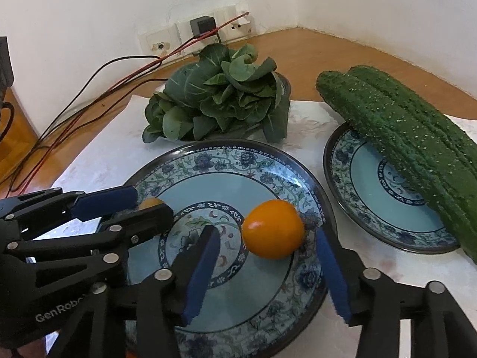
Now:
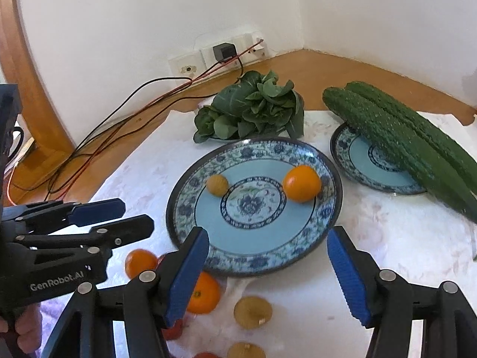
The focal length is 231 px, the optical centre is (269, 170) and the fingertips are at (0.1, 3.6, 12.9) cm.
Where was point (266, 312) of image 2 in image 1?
out of view
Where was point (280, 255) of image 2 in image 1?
[231, 343]
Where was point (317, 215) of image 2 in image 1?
[295, 281]
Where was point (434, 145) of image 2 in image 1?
[476, 175]
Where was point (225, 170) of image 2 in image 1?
[172, 187]
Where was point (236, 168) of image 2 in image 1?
[185, 185]
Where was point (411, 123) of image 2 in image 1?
[444, 136]
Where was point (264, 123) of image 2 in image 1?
[231, 118]
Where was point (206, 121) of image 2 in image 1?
[157, 114]
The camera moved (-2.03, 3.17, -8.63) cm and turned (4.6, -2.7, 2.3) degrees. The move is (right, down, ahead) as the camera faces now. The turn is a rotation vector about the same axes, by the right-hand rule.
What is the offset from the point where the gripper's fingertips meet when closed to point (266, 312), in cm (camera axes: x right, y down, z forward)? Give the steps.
In image 1: out of view, so can't triangulate
Depth by eye ≈ 13.5 cm
Right of the camera ≈ -0.2 cm
Down from the camera ≈ 9.6 cm
Offset = (right, down, depth) - fingertips = (-0.2, 9.6, 13.5) - (0.1, 3.6, 12.9) = (-0.3, 6.0, 0.6) cm
If I closed now, would that point be between the fingertips? no
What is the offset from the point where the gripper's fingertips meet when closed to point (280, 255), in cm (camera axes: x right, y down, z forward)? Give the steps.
In image 1: (231, 343)
Lens distortion: too large to triangulate
Depth by eye ≈ 17.5 cm
Right of the camera ≈ 0.9 cm
Down from the camera ≈ 6.8 cm
Offset = (right, down, depth) - fingertips = (0.9, 6.8, 17.5) - (0.1, 3.6, 12.9) = (0.8, 3.2, 4.6) cm
If I closed now, would that point be between the fingertips? no
